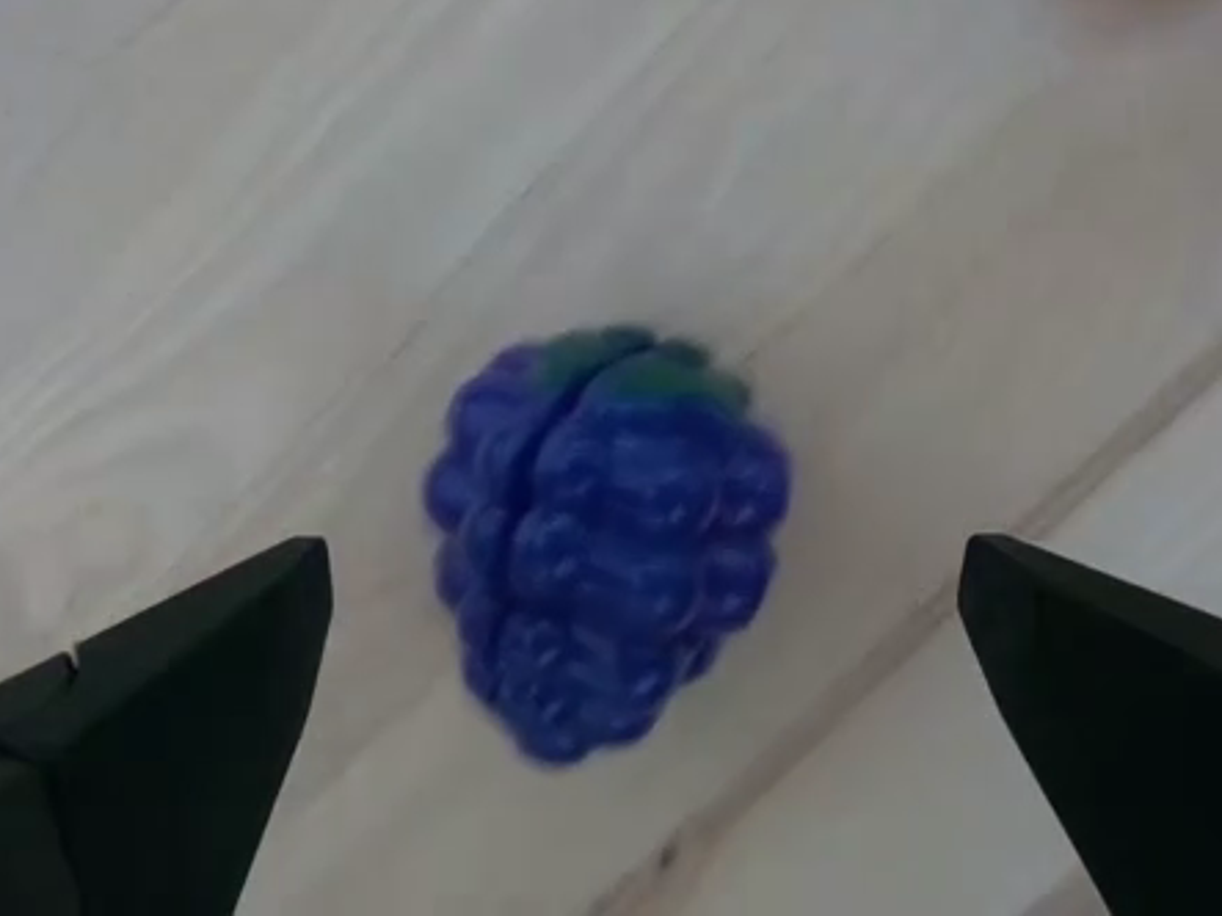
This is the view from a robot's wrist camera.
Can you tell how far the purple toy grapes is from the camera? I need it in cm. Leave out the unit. 11
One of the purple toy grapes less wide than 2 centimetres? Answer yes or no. No
